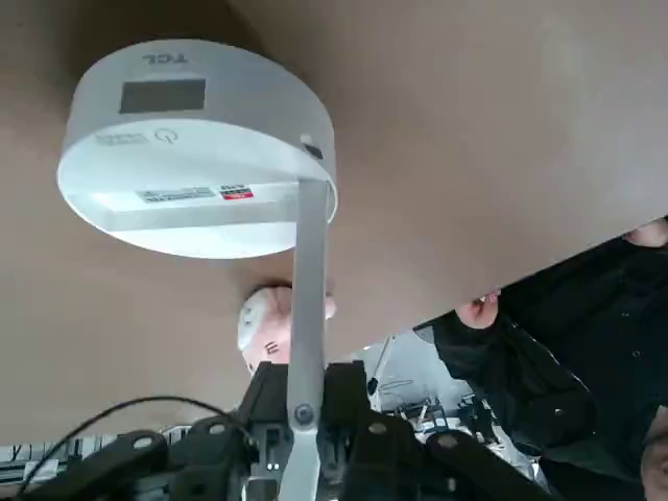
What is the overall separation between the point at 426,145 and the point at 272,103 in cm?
13.4

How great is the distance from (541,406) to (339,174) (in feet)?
2.407

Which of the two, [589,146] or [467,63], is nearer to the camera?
[467,63]

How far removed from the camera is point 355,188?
11.08 inches

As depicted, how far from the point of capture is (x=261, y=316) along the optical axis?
1.157 feet

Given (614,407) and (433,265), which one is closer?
(433,265)

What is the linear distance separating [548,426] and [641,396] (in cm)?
16.7

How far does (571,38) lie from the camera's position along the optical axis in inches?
8.19

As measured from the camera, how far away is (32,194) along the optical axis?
0.232 meters

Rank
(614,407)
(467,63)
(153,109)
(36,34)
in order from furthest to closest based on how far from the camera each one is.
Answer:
(614,407)
(467,63)
(36,34)
(153,109)

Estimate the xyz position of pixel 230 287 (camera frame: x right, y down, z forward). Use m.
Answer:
(-0.098, 0.030, 0.369)

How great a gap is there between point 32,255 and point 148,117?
21.2 centimetres

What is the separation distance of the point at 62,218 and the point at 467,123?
0.260 m

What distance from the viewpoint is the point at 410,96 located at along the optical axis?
0.727 feet

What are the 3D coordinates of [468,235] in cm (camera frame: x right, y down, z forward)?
(11.9, -1.8, 36.7)

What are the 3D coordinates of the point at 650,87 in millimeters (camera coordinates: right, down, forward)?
(195, -104, 249)

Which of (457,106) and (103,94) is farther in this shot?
(457,106)

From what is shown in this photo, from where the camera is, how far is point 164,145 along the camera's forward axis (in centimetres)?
14.7

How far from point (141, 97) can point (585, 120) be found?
266 millimetres

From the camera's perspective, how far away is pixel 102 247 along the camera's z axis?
11.29 inches

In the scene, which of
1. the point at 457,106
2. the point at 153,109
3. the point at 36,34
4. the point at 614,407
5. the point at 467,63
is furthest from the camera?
the point at 614,407

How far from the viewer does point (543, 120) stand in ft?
0.843

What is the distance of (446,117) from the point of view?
240 mm
